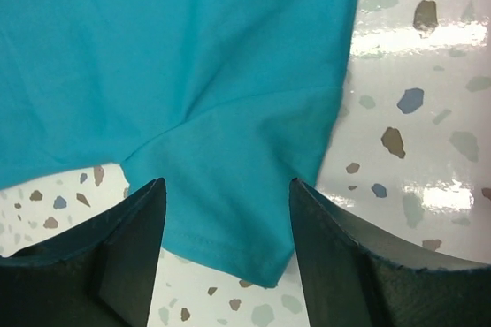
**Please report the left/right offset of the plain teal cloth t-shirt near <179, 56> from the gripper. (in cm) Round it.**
4cm left.

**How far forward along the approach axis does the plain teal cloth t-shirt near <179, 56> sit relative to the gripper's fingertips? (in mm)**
Approx. 128mm.

